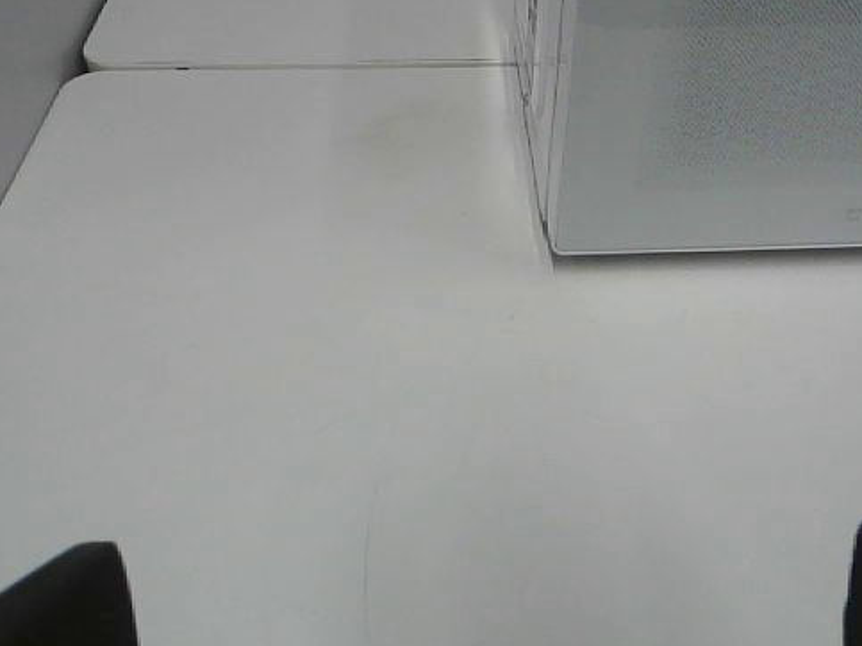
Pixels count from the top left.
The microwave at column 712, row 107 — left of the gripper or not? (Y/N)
N.

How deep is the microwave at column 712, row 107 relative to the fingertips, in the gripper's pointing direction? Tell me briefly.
About 37.8 cm.

